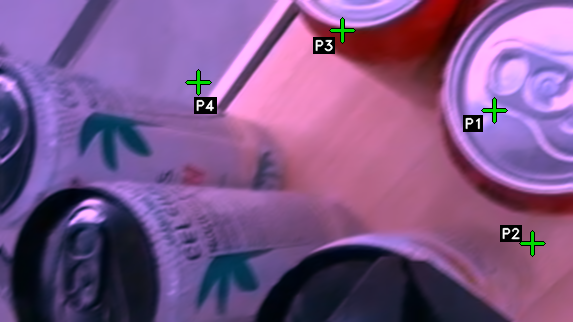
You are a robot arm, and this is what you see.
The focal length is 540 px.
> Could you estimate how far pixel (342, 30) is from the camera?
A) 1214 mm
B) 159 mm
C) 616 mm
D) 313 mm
B)
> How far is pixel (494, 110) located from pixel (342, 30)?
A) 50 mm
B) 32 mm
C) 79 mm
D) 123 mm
A)
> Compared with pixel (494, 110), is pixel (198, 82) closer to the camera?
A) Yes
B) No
B)
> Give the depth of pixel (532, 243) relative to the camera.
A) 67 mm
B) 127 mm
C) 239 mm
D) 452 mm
C)
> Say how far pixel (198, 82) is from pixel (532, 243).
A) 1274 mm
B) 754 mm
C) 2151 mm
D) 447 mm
A)
